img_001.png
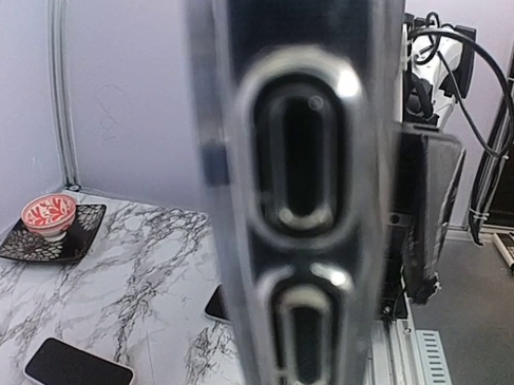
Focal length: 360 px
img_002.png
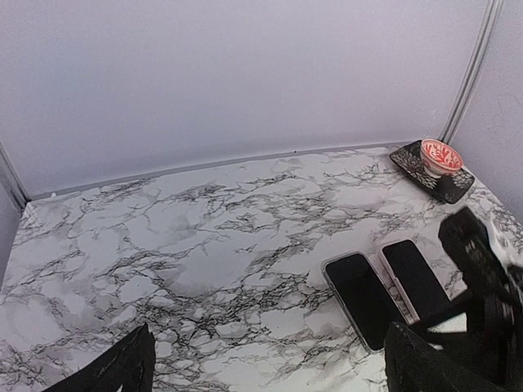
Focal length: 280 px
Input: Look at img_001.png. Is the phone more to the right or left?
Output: left
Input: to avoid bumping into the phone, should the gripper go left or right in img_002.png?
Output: left
